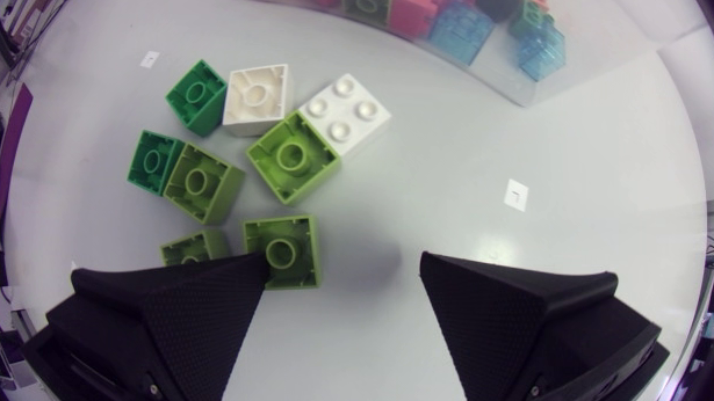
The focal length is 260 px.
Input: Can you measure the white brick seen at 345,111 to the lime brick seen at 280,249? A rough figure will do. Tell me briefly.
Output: Just about 69 millimeters.
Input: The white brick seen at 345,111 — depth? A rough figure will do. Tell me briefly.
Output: Maybe 117 millimeters.
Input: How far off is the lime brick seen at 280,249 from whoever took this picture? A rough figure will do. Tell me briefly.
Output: 114 millimeters or so.
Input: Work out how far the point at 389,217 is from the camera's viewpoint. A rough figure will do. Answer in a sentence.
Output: That's 132 millimeters.
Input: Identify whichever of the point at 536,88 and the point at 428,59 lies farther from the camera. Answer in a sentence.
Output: The point at 428,59, it's more distant.
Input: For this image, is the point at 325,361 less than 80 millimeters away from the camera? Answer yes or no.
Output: No.
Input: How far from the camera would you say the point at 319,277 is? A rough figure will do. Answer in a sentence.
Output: The point at 319,277 sits about 107 millimeters away.
